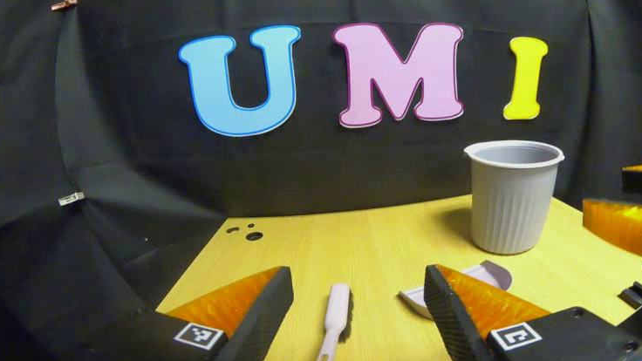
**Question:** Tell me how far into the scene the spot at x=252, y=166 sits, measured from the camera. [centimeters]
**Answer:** 70.2 cm

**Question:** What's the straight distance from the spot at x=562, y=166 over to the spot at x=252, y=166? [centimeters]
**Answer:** 92.8 cm

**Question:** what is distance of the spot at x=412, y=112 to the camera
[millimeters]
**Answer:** 631 mm

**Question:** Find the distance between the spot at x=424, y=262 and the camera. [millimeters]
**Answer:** 511 mm

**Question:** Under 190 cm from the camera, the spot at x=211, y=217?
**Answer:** yes

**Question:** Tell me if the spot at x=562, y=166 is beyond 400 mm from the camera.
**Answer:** yes

